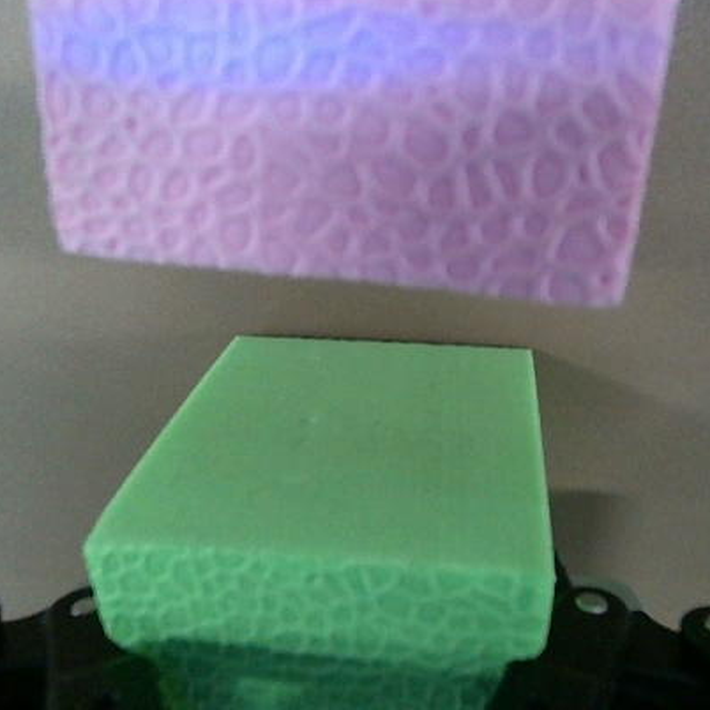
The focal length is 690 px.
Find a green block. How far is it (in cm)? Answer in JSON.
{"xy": [336, 502], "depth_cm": 9.2}
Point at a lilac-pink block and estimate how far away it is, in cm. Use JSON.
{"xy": [384, 73], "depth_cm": 8.9}
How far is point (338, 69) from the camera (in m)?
0.089
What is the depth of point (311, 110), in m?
0.092
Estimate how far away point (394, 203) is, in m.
0.096
